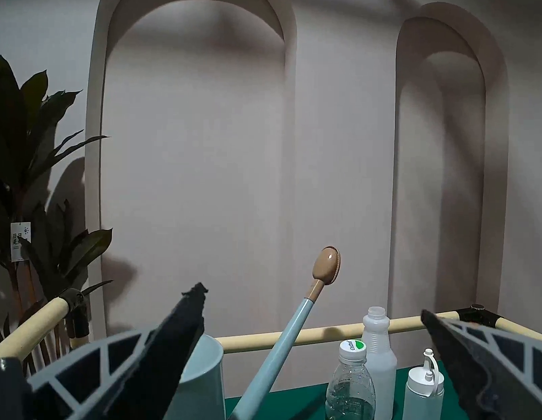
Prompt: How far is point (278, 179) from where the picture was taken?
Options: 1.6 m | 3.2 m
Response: 1.6 m

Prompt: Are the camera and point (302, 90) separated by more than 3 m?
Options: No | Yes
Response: No

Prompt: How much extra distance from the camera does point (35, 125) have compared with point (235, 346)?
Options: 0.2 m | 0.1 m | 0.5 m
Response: 0.5 m

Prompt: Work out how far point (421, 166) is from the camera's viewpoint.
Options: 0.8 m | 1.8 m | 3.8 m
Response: 1.8 m

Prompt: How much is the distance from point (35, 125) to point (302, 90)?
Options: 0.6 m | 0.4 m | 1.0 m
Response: 1.0 m

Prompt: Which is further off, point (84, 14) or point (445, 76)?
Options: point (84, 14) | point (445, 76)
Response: point (445, 76)

